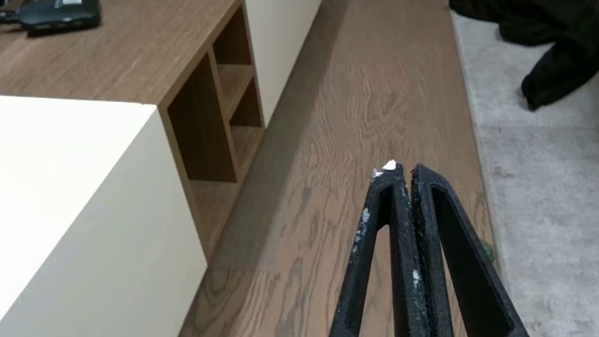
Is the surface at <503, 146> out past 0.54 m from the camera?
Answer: yes
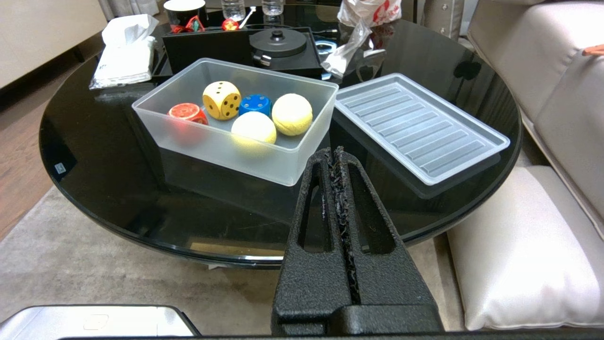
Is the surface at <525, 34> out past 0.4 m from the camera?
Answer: yes
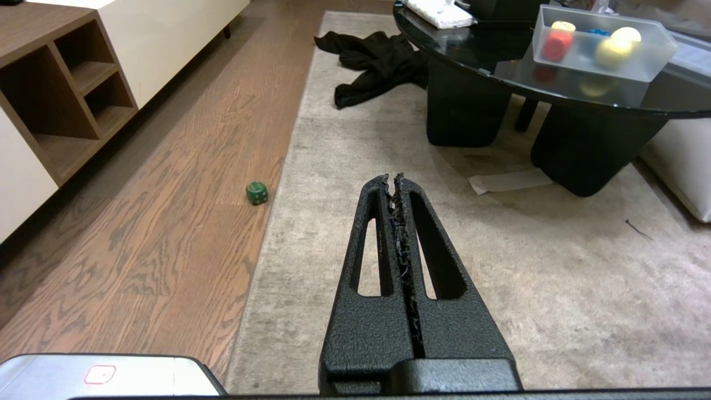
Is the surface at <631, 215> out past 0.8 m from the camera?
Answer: yes
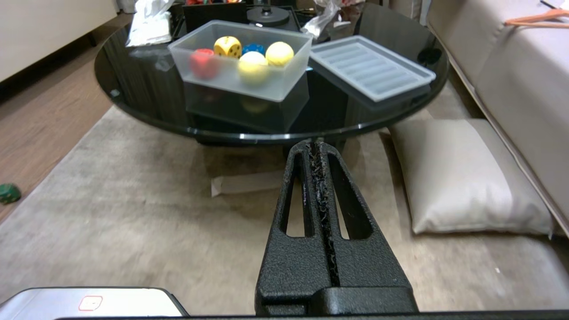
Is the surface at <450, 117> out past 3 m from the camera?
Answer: no
